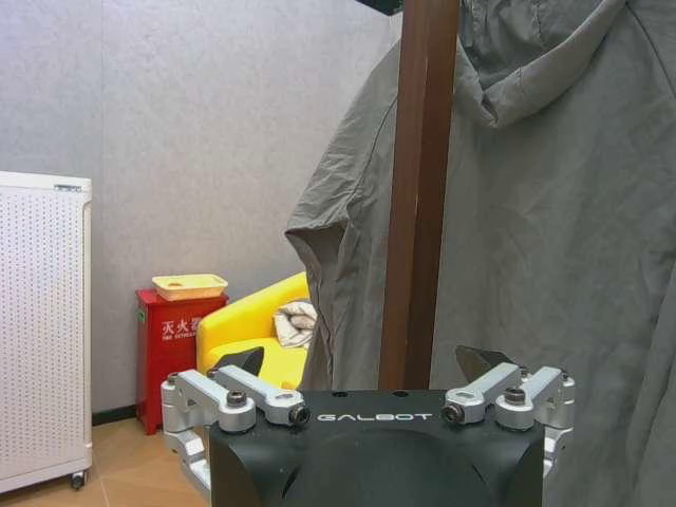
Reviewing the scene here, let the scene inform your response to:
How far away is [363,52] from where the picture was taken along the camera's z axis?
2224 mm

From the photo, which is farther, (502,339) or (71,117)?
(71,117)

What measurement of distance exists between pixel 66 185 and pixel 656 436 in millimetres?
1441

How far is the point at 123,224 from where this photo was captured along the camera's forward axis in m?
1.648

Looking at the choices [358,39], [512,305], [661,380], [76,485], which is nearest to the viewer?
[661,380]

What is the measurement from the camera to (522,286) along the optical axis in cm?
44.8

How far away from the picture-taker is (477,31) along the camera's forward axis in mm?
497

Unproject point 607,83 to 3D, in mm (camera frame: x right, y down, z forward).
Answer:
(258, -169, 397)

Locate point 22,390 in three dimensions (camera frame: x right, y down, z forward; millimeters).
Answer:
(-955, 395, 1242)

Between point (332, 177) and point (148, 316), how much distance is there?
1402mm

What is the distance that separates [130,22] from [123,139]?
43.0cm

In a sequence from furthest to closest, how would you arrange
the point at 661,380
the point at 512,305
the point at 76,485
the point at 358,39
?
the point at 358,39, the point at 76,485, the point at 512,305, the point at 661,380

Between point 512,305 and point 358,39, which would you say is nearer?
point 512,305

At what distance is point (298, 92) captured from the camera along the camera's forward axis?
2010 millimetres

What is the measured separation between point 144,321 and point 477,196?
4.934 feet

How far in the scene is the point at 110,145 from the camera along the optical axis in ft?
5.148

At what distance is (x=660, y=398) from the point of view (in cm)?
33.2

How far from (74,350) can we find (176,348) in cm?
43.6

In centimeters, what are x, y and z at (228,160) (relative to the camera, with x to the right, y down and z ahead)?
(-49.8, -44.3, 185.9)

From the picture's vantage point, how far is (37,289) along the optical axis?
1222 millimetres

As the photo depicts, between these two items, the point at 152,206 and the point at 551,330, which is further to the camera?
the point at 152,206

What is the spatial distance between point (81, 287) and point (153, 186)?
1.833 feet

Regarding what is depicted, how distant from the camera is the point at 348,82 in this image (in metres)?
2.196
